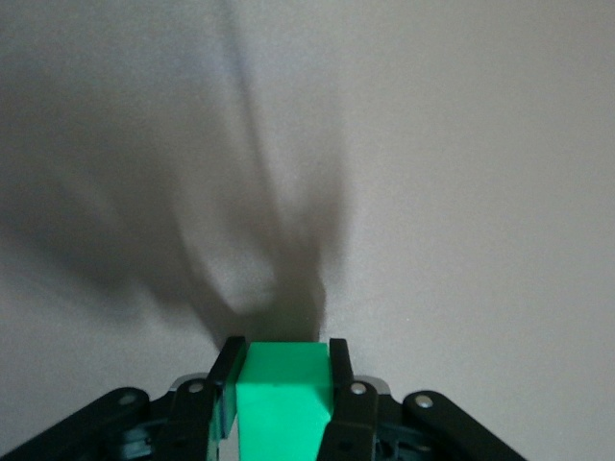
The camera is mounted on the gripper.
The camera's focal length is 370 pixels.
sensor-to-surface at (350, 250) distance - 6 inches
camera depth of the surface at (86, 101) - 5 inches
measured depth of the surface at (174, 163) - 5 inches
